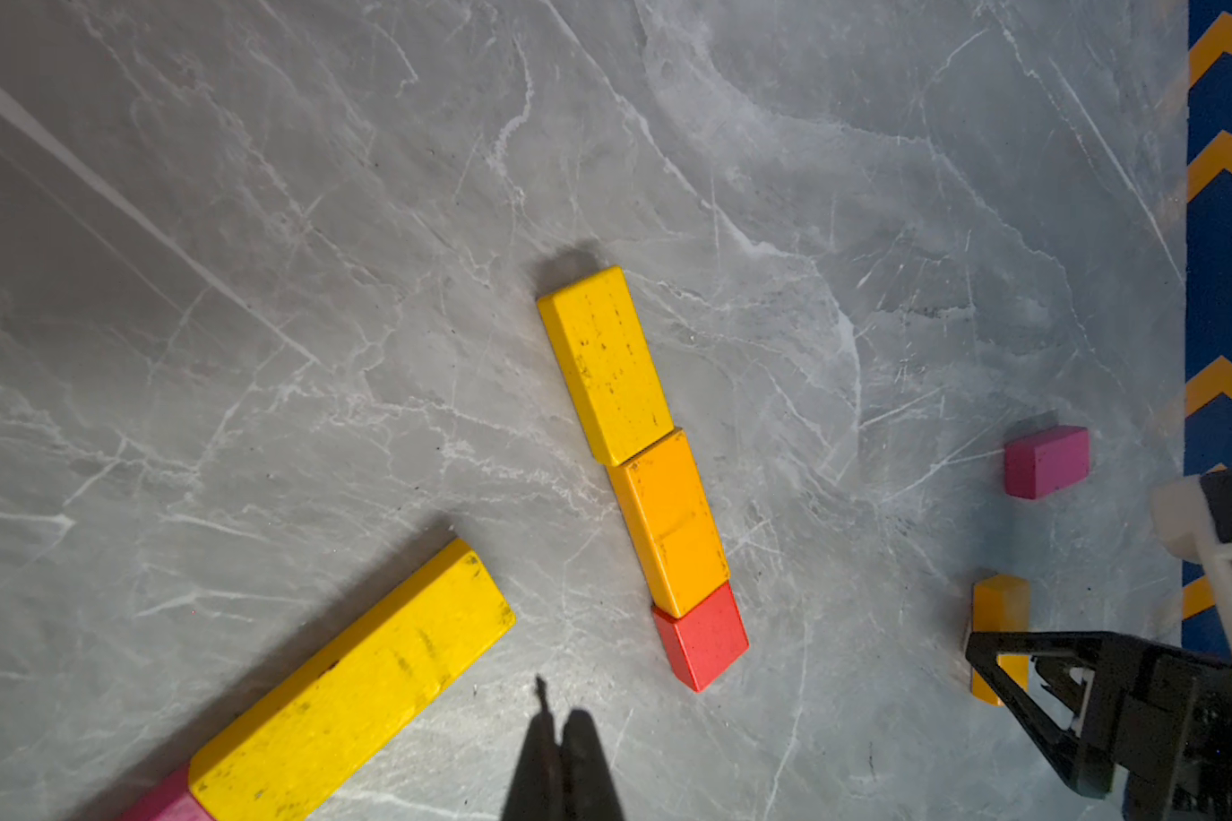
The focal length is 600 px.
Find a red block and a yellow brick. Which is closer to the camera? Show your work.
Red block: at (706, 642), depth ≈ 23.1 cm
Yellow brick: at (300, 742), depth ≈ 16.6 cm
Depths: 16.6 < 23.1
Closer: yellow brick
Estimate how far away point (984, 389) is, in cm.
33.4
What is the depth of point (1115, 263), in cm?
39.7
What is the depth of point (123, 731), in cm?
15.9
